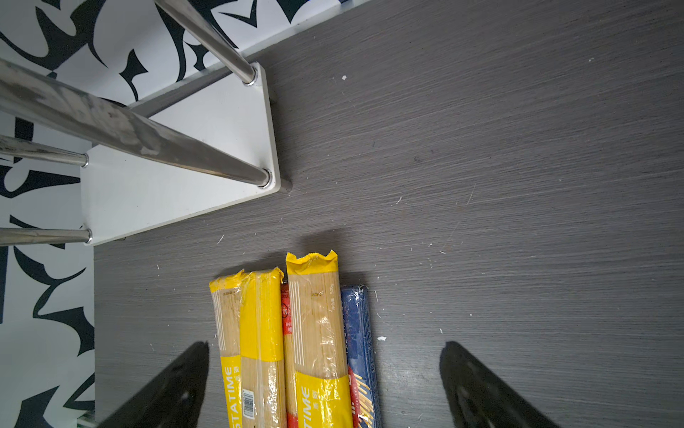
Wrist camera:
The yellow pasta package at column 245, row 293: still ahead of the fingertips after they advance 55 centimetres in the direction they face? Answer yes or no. no
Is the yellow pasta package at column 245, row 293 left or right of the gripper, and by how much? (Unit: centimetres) 14.7 left
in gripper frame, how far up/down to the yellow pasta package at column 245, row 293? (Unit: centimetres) 20.2 down
